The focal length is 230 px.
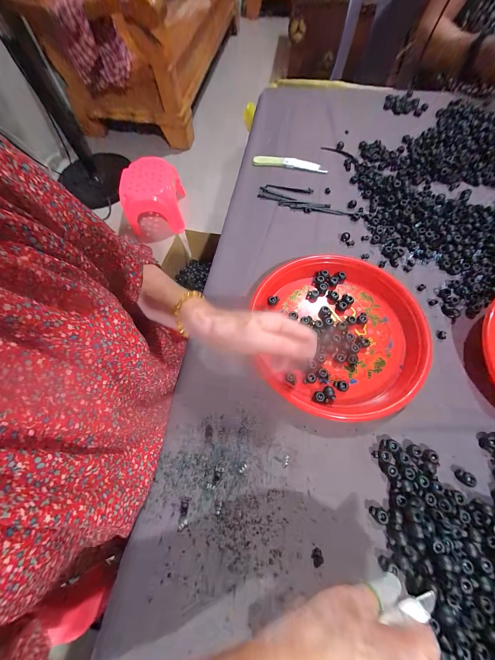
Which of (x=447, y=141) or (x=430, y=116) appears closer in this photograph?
(x=447, y=141)

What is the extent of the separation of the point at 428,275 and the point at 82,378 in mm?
514

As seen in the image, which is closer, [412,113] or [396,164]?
[396,164]

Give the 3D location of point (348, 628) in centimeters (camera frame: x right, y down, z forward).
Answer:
(7.4, 22.0, 17.1)

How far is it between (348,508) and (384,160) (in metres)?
0.67

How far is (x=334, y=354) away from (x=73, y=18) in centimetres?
162.4

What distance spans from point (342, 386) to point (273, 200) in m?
0.40

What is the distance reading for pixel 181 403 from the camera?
328 millimetres

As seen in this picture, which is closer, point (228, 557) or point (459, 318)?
point (228, 557)

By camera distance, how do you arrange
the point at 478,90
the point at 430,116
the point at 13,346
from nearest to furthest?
1. the point at 13,346
2. the point at 430,116
3. the point at 478,90

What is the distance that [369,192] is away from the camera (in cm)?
48.6

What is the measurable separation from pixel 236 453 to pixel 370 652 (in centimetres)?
18.4

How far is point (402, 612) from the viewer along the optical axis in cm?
19.2

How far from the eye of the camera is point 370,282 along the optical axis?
37.8cm

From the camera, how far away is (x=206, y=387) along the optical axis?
336mm

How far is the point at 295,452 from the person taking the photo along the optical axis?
0.983 ft

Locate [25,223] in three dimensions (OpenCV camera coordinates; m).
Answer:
(-0.157, -0.075, 0.164)

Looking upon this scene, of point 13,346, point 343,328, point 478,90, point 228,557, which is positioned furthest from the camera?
point 478,90

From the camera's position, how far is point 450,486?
0.912 ft

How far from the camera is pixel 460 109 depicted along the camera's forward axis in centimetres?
57.7

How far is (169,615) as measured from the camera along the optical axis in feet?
0.80

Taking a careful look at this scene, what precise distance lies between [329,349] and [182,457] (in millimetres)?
249

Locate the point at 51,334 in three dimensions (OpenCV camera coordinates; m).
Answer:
(-0.143, 0.003, 0.169)
